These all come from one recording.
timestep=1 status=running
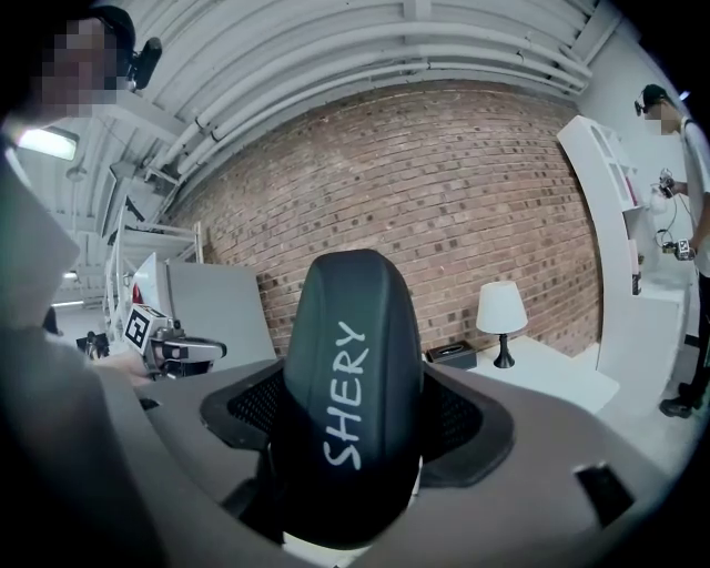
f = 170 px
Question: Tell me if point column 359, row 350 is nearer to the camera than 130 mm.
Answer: yes

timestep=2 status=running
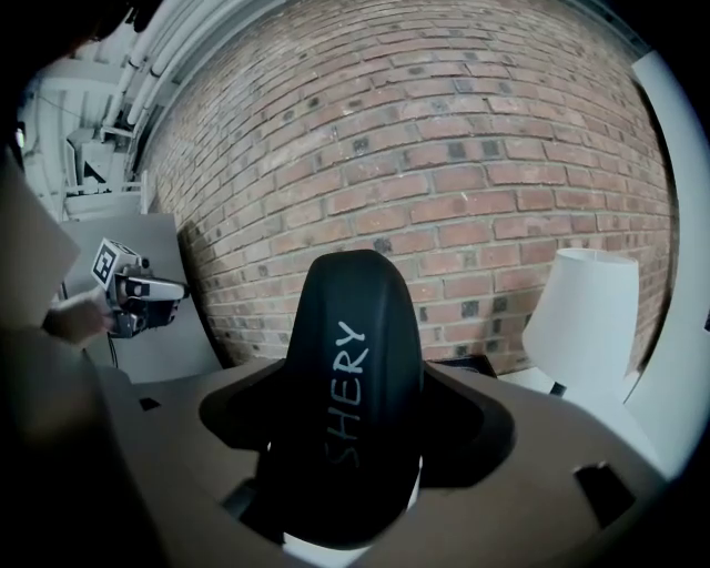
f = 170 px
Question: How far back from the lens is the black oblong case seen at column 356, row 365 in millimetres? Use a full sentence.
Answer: By my estimate, the black oblong case seen at column 356, row 365 is 76 mm from the camera.

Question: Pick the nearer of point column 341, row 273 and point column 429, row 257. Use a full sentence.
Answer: From the camera's viewpoint, the closer of point column 341, row 273 and point column 429, row 257 is point column 341, row 273.

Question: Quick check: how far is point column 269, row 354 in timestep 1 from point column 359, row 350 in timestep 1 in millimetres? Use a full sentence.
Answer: The distance separating point column 269, row 354 in timestep 1 and point column 359, row 350 in timestep 1 is roughly 1010 mm.

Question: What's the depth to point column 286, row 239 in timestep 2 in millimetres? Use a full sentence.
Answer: The camera sees point column 286, row 239 in timestep 2 at a depth of 431 mm.

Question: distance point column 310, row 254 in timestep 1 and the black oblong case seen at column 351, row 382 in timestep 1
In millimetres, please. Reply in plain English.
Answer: Straight-line distance, point column 310, row 254 in timestep 1 to the black oblong case seen at column 351, row 382 in timestep 1: 899 mm.

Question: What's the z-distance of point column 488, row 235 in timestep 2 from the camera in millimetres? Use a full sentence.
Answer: By my estimate, point column 488, row 235 in timestep 2 is 299 mm from the camera.

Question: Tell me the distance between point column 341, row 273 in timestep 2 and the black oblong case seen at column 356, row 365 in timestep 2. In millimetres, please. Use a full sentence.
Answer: Point column 341, row 273 in timestep 2 and the black oblong case seen at column 356, row 365 in timestep 2 are 51 mm apart.

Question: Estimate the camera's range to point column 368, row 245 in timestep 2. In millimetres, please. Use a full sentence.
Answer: The depth of point column 368, row 245 in timestep 2 is 378 mm.

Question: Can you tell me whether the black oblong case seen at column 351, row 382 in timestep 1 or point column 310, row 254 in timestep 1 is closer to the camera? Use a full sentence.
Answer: Of the black oblong case seen at column 351, row 382 in timestep 1 and point column 310, row 254 in timestep 1, nearest the camera position is the black oblong case seen at column 351, row 382 in timestep 1.

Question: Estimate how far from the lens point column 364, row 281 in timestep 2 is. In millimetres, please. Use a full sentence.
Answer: By my estimate, point column 364, row 281 in timestep 2 is 91 mm from the camera.

